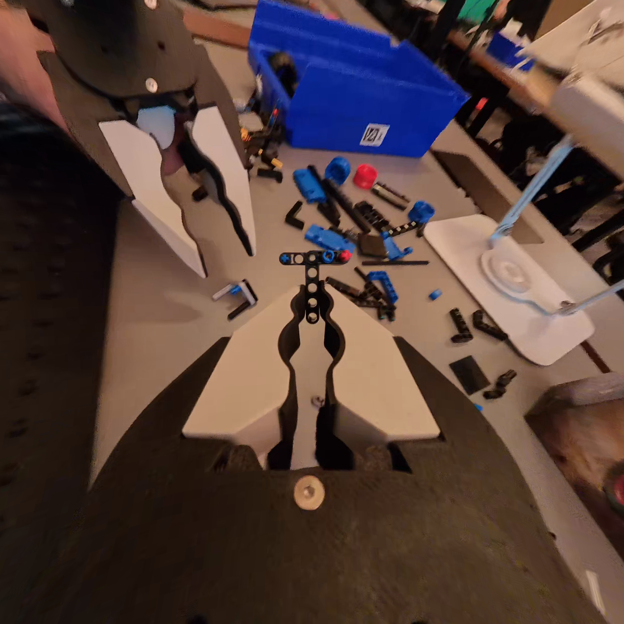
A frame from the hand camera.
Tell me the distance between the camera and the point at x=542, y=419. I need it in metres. 0.235
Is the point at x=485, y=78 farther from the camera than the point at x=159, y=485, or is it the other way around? point at x=485, y=78
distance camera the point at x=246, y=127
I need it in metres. 0.319
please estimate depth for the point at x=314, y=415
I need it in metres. 0.201
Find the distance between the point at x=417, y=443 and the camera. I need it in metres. 0.062
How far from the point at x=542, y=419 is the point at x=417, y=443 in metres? 0.259
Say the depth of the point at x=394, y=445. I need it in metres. 0.062
